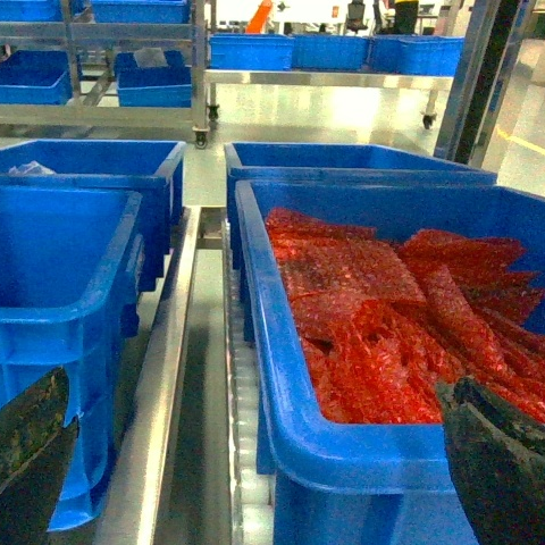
TCP to the crate at (294, 392) along tool axis: 5.8 cm
the crate at (294, 392) above/below tool axis (wrist cam): 5.8 cm down
the crate at (294, 392) side relative to gripper (left/right): Right
